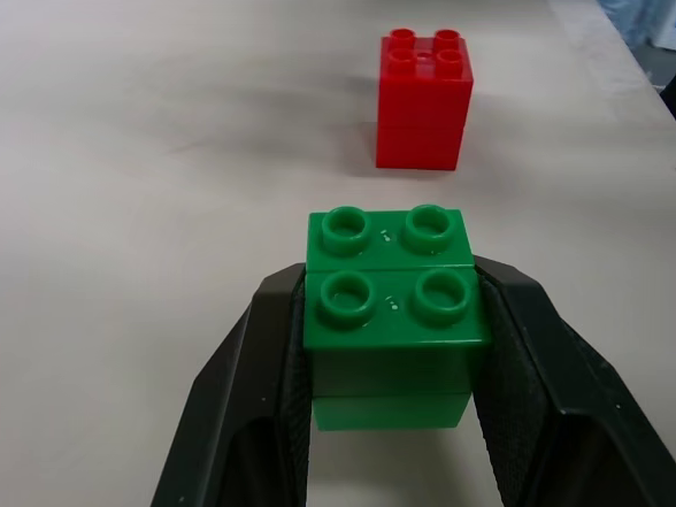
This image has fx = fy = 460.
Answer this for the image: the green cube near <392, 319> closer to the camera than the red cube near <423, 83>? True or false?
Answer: true
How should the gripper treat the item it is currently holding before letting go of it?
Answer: Lower it gently onto the surface.
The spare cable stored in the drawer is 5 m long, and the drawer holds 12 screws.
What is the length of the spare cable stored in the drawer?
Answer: The spare cable is 5 m long.
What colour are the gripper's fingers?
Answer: The gripper's fingers are black.
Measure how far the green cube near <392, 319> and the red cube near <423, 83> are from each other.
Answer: approx 108 mm
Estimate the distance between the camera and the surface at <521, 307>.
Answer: Its depth is about 70 mm.
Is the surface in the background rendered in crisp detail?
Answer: No, the surface appears soft and somewhat blurred.
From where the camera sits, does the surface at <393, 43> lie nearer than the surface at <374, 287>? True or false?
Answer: false
